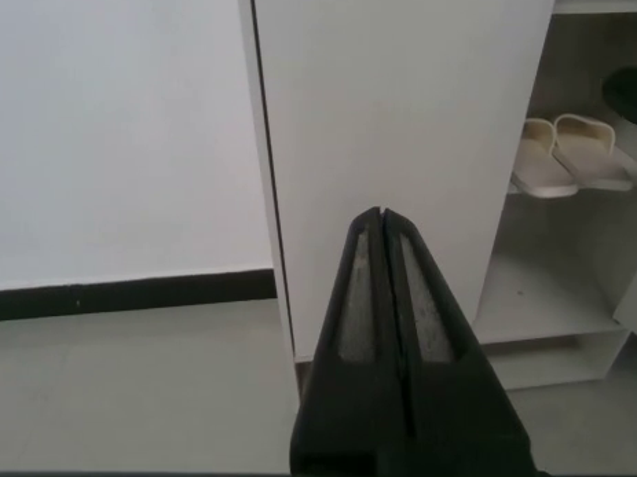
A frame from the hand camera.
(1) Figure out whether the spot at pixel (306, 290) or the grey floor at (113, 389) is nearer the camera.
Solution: the spot at pixel (306, 290)
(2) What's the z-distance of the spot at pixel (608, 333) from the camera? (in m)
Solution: 0.651 m
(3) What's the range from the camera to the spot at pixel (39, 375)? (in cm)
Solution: 76.9 cm
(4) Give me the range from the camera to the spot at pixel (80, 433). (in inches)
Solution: 27.3 in
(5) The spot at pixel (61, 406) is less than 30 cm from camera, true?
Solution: no
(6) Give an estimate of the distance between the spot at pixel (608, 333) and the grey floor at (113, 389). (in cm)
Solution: 78.1 cm
